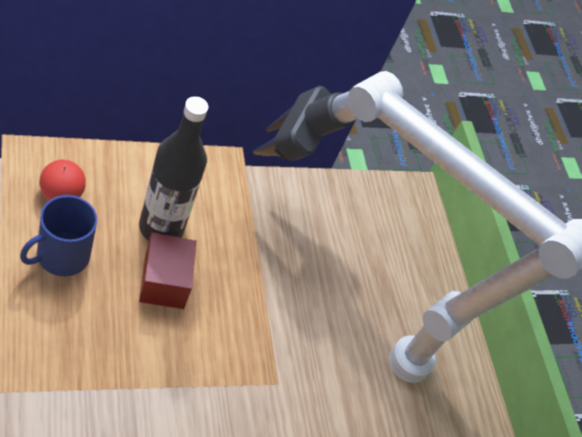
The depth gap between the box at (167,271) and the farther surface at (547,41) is 1.72 m.
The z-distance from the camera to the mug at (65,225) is 1.43 m.
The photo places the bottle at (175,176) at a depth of 1.34 m.
